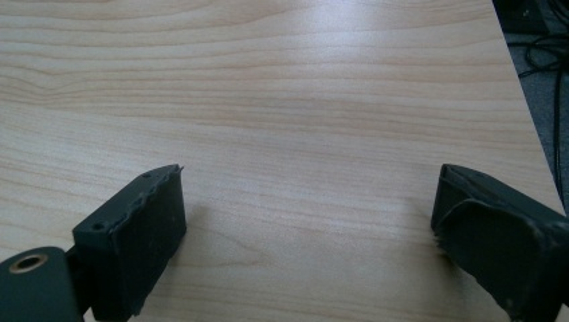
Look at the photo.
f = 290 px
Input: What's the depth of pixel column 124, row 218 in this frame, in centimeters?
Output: Maybe 6.0 centimeters.
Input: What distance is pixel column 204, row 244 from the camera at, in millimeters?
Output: Depth: 97 millimeters.
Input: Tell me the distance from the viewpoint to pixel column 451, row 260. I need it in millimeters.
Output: Roughly 95 millimeters.
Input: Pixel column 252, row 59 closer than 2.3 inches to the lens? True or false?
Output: False.
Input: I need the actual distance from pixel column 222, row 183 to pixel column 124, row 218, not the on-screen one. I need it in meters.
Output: That's roughly 0.049 meters.
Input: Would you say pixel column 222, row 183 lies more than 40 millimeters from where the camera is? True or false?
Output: True.
